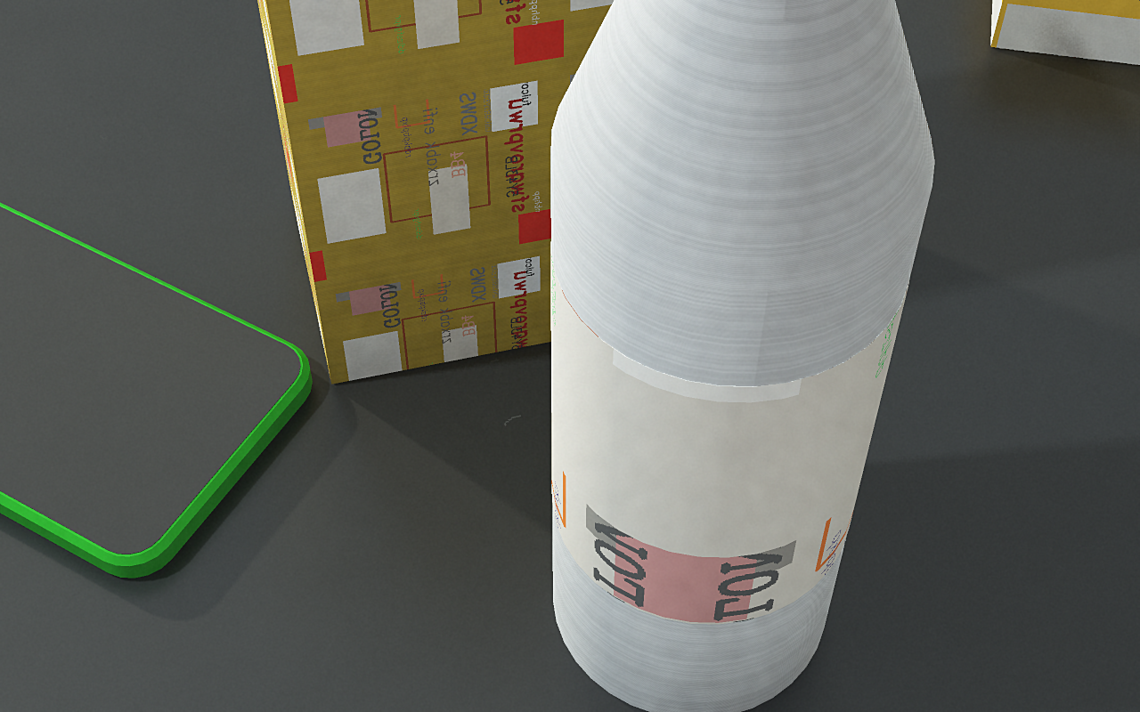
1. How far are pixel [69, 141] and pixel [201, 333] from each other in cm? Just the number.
8.7
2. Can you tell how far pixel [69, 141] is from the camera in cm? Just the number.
46.5
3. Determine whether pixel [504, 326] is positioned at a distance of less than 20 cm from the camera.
nope
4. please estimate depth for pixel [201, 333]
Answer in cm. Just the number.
41.4
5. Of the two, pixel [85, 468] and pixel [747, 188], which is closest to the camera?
pixel [747, 188]
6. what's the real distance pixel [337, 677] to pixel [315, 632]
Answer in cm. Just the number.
1.2
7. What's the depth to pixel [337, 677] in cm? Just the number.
36.7
